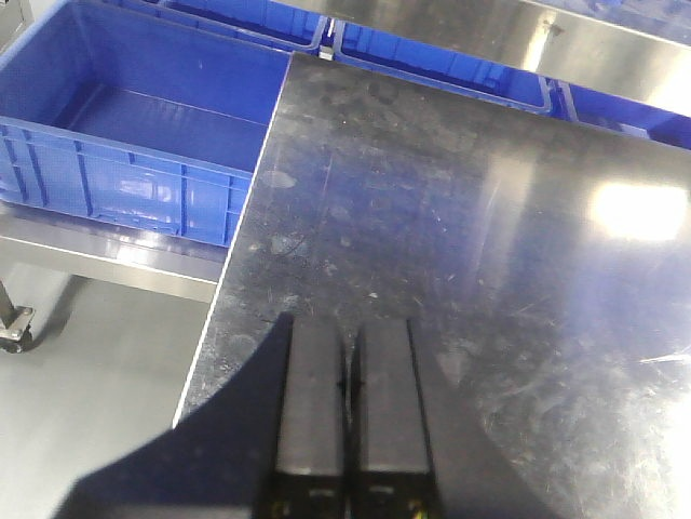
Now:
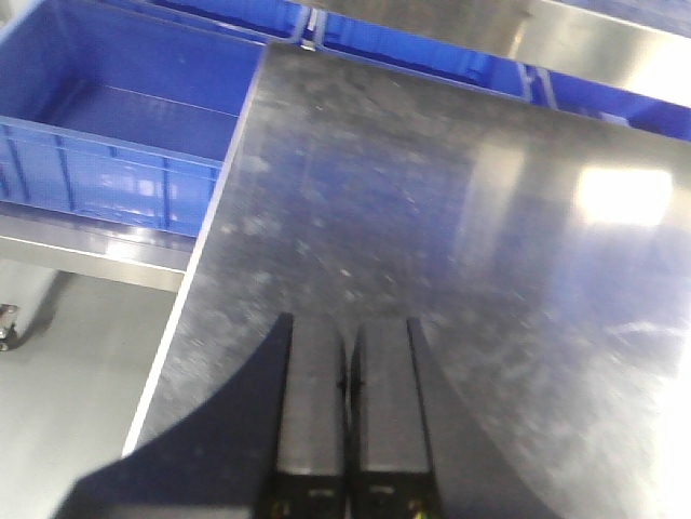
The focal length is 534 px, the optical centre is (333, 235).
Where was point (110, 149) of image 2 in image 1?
[129, 156]
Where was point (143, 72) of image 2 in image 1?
[161, 77]
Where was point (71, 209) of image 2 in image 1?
[89, 214]
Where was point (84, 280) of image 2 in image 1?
[101, 285]
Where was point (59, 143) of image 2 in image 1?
[79, 148]
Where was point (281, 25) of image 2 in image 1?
[299, 31]
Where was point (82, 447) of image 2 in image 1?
[94, 451]
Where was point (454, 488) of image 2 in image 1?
on the gripper
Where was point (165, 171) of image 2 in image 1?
[184, 178]
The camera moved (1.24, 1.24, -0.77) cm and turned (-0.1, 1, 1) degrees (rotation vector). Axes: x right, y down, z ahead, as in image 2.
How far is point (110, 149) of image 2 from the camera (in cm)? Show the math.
In image 1: (129, 156)
Lens distortion: small
Corrected for the turn = (129, 156) rotated by (0.1, -1, -1) degrees = (117, 158)
Parallax in y = 158 - 149 = 9 px, too small to triangulate
Estimated depth ~ 70.1 cm
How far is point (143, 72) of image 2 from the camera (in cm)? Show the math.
In image 1: (161, 77)
Lens distortion: small
Corrected for the turn = (161, 77) rotated by (0.1, -1, -1) degrees = (148, 78)
Parallax in y = 78 - 72 = 6 px, too small to triangulate
Estimated depth ~ 98.4 cm
